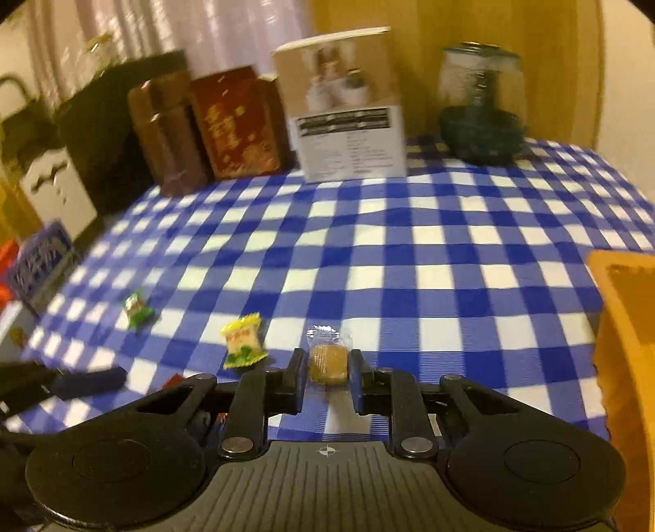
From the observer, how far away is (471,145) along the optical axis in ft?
1.111

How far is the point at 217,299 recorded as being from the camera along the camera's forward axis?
9.95 inches

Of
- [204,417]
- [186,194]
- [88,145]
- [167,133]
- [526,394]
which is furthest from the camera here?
[88,145]

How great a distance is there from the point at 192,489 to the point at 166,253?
1.080 feet

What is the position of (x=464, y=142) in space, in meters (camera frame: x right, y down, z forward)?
(0.181, -0.185, 0.343)

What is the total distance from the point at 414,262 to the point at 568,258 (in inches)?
5.92

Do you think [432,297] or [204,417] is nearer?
[204,417]

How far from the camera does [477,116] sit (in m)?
0.310

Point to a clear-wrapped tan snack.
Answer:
[327, 360]

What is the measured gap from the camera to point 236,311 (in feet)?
0.788

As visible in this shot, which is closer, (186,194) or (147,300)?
(147,300)

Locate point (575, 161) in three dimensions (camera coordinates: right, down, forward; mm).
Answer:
(402, -195, 341)

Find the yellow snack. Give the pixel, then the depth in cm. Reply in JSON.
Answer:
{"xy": [242, 341], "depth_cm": 20.5}

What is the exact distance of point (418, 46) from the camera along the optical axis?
338mm

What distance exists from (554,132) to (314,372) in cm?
57.3

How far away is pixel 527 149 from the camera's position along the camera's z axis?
1.235 feet

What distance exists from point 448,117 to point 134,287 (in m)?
0.437

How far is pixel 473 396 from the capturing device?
0.077m

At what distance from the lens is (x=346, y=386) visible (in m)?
0.178
